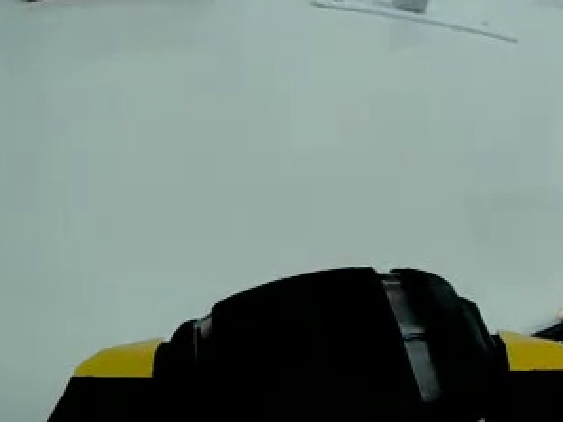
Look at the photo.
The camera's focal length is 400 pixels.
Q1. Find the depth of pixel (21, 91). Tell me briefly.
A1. About 23.4cm.

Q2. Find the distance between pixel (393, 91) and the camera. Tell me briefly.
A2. It's about 29.6cm away.

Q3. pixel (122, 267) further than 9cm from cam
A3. Yes.

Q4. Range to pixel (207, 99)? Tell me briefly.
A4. The depth is 25.5cm.

